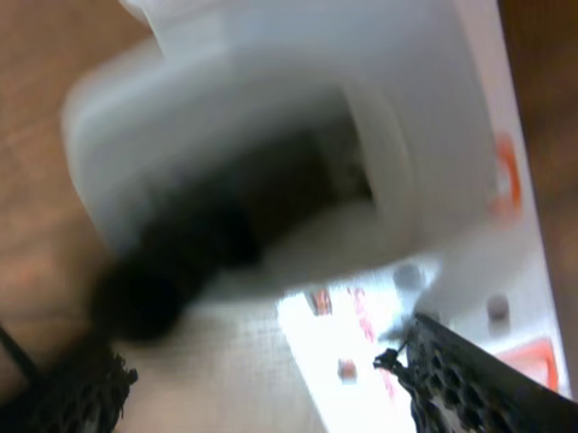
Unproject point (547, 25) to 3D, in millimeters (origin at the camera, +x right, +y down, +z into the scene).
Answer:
(57, -43, 93)

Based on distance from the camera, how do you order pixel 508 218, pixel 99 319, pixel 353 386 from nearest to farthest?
1. pixel 508 218
2. pixel 353 386
3. pixel 99 319

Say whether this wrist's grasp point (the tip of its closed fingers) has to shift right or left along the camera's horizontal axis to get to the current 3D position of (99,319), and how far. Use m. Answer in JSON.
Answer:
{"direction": "left", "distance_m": 0.071}

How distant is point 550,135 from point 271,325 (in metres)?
0.101

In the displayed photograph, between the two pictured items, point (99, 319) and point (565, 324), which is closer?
point (565, 324)

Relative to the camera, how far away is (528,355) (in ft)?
0.344

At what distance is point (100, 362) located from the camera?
0.079 metres

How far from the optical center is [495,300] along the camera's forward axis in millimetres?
99

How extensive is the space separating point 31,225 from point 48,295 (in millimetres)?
34

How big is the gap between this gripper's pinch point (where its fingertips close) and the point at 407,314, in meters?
0.042

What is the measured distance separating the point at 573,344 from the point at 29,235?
193mm

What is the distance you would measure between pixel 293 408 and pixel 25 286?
127 mm

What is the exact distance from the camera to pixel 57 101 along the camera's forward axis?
12.2cm

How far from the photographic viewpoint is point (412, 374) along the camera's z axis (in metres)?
0.098

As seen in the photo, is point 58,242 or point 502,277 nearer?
point 502,277

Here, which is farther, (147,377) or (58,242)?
(147,377)

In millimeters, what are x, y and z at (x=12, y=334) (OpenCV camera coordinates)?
(-134, 58, 175)

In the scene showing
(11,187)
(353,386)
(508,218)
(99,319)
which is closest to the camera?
(508,218)

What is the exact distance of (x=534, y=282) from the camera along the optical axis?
0.325ft

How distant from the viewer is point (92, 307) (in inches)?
6.21

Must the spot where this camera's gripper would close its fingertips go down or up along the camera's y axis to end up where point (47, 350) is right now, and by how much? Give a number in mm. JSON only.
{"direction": "down", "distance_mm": 30}

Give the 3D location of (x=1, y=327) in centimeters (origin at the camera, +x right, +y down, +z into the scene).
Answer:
(-13.9, 5.4, 17.5)

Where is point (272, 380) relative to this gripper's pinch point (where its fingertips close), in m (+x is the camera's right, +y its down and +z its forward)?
(0.004, 0.031, 0.061)

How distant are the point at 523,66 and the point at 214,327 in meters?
0.126

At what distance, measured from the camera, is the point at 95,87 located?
0.385 feet

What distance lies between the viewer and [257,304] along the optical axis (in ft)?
0.462

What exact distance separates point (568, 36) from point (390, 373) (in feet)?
0.299
